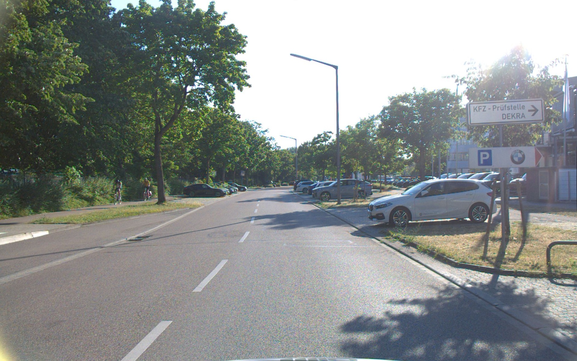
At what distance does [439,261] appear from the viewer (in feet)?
31.3

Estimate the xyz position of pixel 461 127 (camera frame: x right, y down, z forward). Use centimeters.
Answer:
(431, -122, 1244)

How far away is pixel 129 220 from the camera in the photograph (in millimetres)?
22412

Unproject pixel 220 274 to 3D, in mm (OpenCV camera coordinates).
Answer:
(-1267, 1595, 8424)

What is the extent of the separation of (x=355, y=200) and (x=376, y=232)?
1726 cm

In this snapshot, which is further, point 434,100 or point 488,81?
point 434,100

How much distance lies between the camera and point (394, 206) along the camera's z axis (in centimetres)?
1605

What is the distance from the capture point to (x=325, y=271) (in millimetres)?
8561

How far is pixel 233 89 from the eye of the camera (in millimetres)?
32154

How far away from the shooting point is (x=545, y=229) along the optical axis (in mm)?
13328

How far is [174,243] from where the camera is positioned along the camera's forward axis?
1358 centimetres

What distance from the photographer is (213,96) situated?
3152 cm

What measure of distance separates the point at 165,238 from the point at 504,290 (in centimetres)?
1098

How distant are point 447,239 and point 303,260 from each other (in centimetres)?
421

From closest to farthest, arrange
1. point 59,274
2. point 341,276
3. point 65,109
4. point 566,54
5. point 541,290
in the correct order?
point 541,290 < point 341,276 < point 59,274 < point 566,54 < point 65,109

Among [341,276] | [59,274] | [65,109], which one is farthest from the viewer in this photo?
[65,109]

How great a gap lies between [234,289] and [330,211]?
18.6 meters

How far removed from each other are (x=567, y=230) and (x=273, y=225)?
9.58 m

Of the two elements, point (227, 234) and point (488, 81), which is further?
point (227, 234)

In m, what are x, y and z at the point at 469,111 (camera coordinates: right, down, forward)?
(3.62, -1.29, 9.97)

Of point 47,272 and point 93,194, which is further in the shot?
point 93,194

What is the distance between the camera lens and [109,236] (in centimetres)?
1605

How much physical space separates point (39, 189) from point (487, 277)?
23.9 metres
